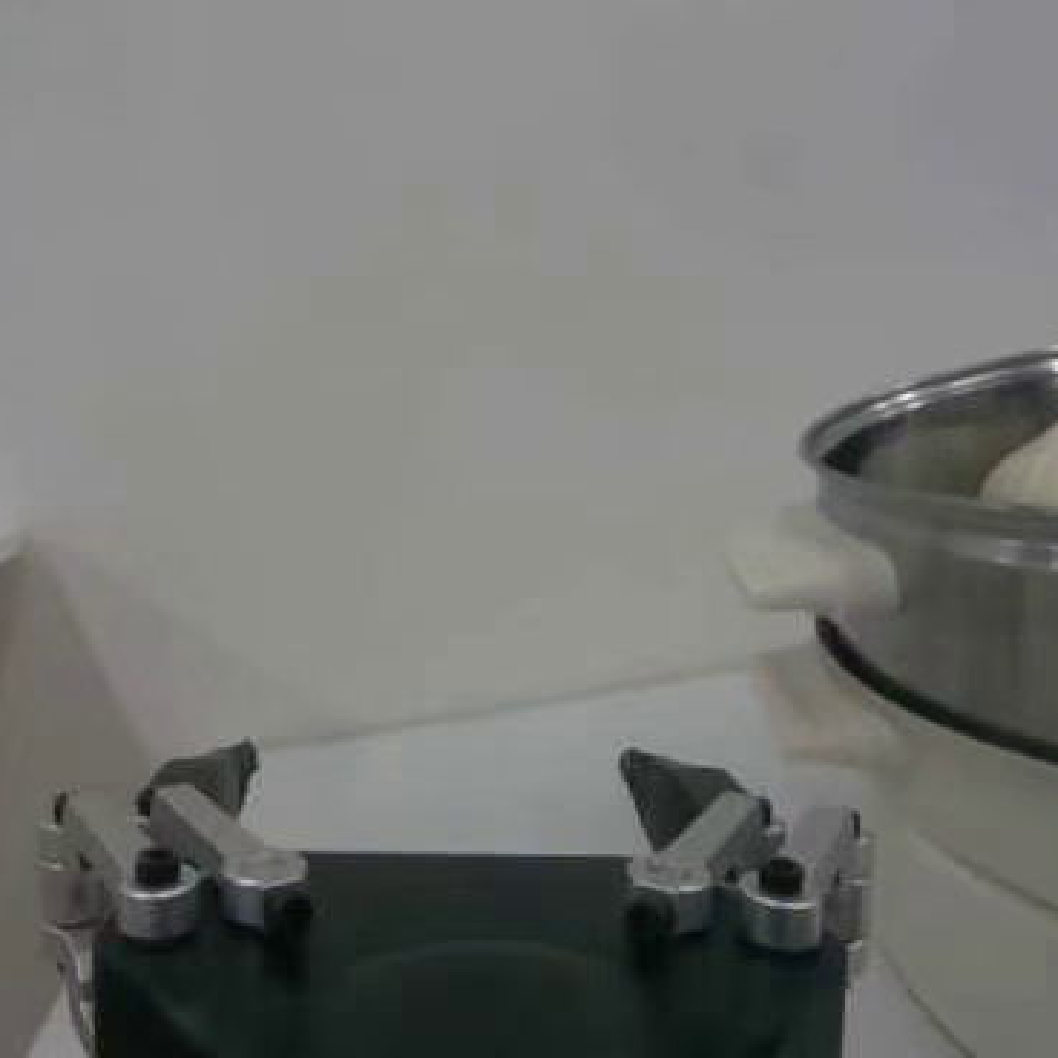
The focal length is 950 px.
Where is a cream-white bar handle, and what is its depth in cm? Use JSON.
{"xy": [800, 567], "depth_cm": 31.4}
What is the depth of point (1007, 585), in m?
0.260
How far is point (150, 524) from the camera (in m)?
0.689
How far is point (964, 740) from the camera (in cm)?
27.7
